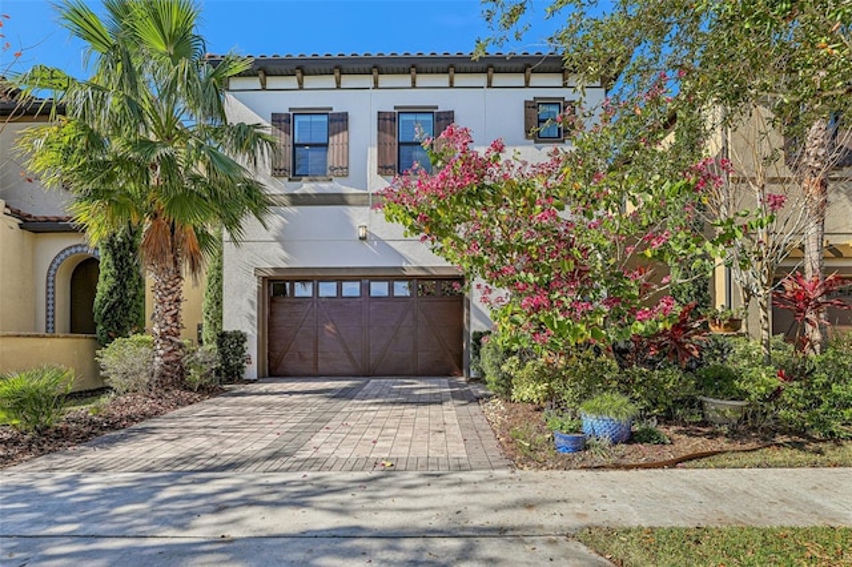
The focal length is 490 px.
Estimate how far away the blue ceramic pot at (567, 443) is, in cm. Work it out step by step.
Endpoints: (553, 442), (585, 444)
Actual size ≈ 36.0 cm
Size in the image = √((585 − 553)² + (444 − 442)²) = 32 px
Depth = focal length × actual size / size in the image = 490 × 36.0 / 32 = 551.2 cm
